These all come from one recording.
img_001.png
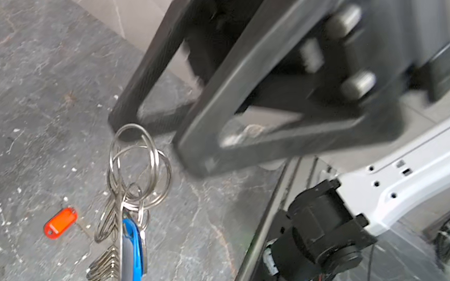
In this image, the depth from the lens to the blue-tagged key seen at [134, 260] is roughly 0.108 m.
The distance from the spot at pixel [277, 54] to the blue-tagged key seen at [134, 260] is 0.075 m.
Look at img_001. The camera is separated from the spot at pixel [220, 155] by 0.118 m.
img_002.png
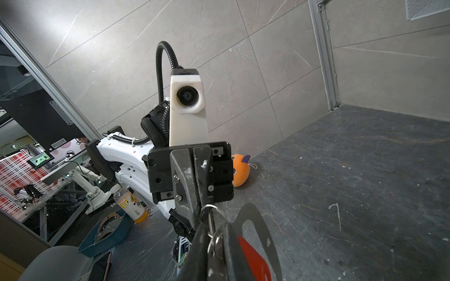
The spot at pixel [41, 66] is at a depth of 0.571 m.
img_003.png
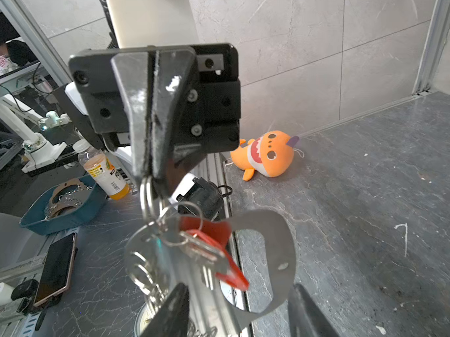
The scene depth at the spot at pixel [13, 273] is 0.626 m.
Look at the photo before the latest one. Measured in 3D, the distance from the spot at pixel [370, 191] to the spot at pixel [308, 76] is 0.534 m.
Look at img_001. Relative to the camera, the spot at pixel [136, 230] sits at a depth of 0.119 m.
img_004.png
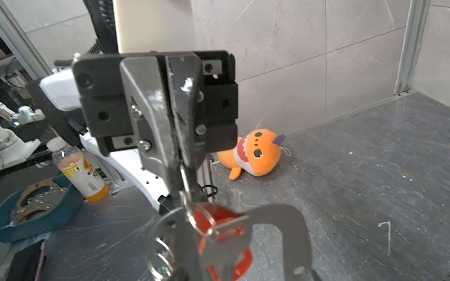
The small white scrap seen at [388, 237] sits 0.404 m from the camera.
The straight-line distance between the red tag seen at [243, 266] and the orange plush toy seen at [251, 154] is 0.484 m.
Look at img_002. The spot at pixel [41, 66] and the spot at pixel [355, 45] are 1.152 m apart.
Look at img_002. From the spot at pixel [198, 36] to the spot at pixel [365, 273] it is 0.769 m.
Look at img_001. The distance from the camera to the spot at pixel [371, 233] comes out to 0.458 m.
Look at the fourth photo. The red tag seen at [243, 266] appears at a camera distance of 0.100 m.
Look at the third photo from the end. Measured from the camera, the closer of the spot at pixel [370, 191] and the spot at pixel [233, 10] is the spot at pixel [370, 191].
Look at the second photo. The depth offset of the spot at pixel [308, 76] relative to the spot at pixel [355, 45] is 0.151 m.
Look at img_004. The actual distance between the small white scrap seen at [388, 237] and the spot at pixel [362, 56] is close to 0.543 m.
